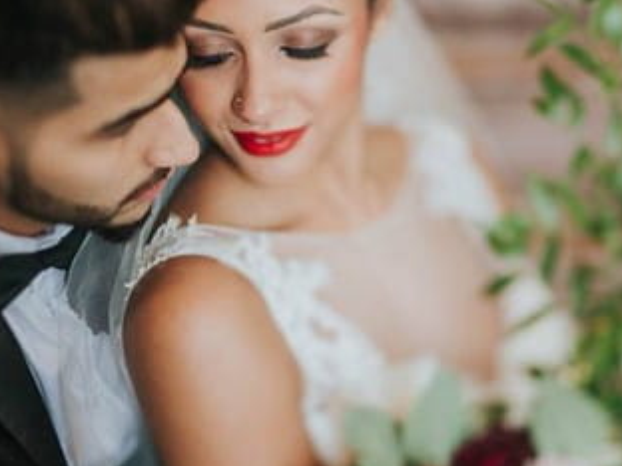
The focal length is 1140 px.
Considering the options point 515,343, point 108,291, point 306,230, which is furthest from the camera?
point 515,343

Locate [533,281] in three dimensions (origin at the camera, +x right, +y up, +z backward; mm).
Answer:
(289, -64, -1482)

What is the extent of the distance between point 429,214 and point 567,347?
24cm

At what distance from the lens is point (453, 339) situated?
4.52 ft

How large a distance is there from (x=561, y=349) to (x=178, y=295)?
616mm

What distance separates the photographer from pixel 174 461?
3.36 feet

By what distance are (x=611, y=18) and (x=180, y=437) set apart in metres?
0.57

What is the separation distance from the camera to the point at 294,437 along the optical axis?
112 centimetres

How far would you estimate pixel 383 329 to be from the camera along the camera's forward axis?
1.30 metres

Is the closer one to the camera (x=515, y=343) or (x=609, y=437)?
(x=609, y=437)

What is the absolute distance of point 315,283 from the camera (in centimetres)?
119

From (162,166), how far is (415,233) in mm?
586

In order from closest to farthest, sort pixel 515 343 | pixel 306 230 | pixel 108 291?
1. pixel 108 291
2. pixel 306 230
3. pixel 515 343

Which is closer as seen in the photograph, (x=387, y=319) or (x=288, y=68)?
(x=288, y=68)

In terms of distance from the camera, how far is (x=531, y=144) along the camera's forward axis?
2.36 meters

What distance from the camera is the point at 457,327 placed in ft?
4.54

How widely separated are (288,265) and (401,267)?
219 millimetres

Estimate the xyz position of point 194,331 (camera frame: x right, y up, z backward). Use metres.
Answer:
(-0.10, -0.09, -1.01)

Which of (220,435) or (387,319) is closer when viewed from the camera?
(220,435)

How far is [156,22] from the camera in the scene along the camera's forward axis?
722 millimetres

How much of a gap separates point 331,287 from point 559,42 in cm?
35

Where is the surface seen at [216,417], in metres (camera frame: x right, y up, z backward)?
(-0.09, -0.17, -1.03)

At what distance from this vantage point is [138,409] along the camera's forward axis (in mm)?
1013
